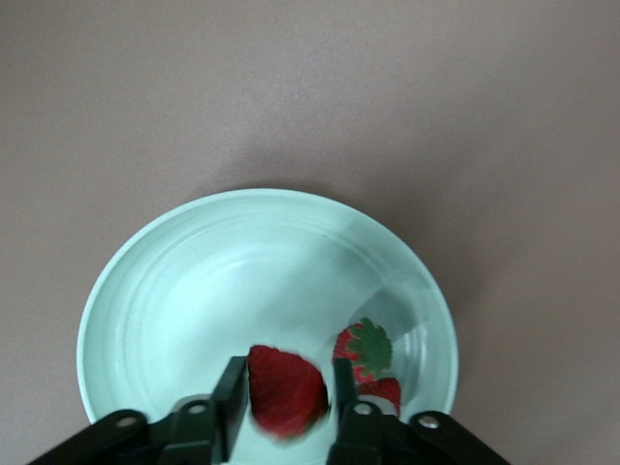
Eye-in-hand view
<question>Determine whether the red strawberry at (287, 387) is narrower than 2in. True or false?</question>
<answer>true</answer>
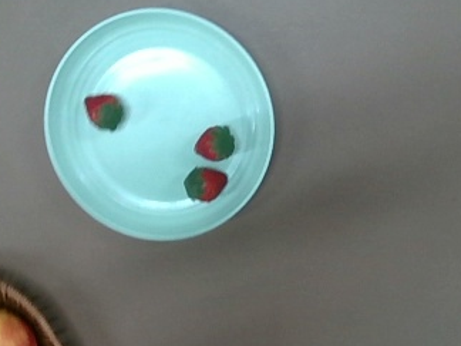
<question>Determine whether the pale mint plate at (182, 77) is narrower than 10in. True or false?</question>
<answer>true</answer>
